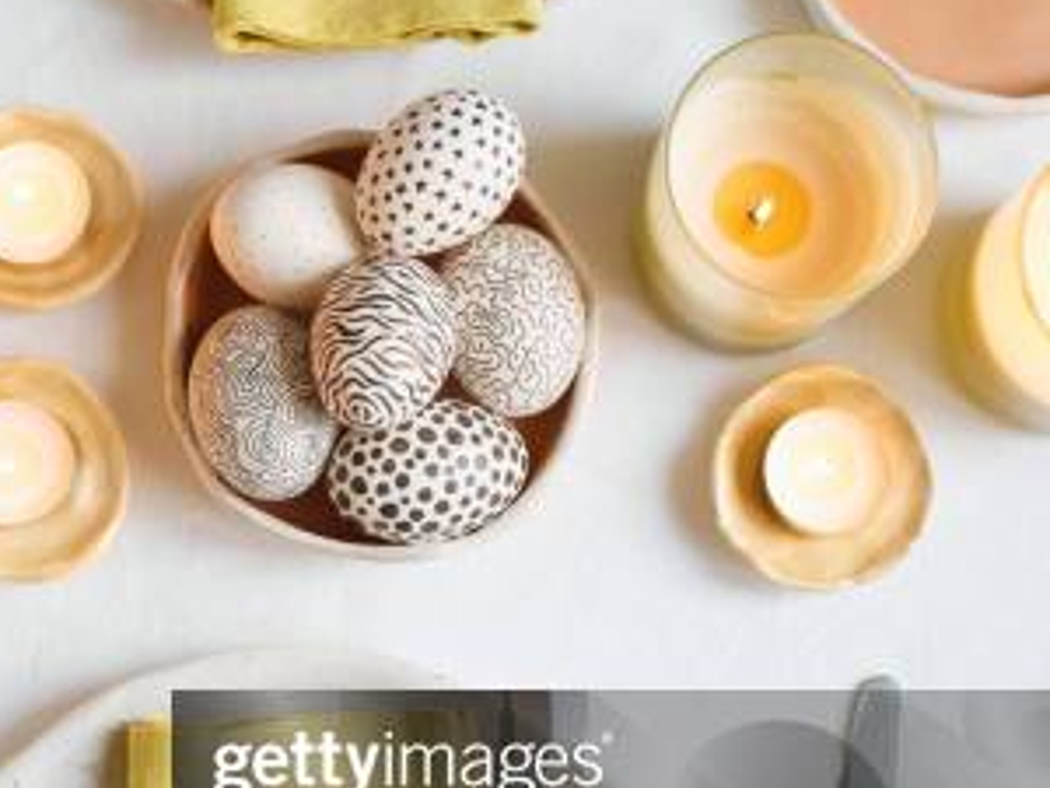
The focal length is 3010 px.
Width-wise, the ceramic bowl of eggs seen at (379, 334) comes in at 13cm.
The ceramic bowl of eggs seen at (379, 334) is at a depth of 87cm.
